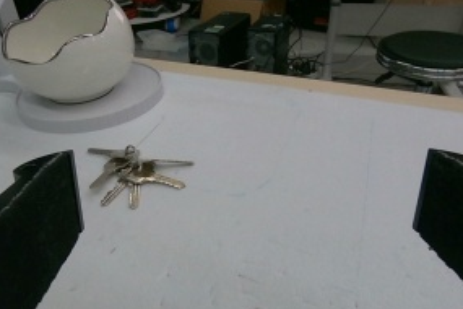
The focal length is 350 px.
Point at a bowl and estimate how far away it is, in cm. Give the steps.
Position in the image: (69, 46)
Edges: (15, 77), (127, 21)
Size in the image = √((127 - 15)² + (77 - 21)²) = 125 px
Physical size ≈ 12.5 cm
Distance from the camera = focal length × physical size / size in the image = 350 × 12.5 / 125 = 35.0 cm
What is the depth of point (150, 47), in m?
2.665
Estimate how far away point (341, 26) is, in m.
1.723
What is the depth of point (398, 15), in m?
1.824
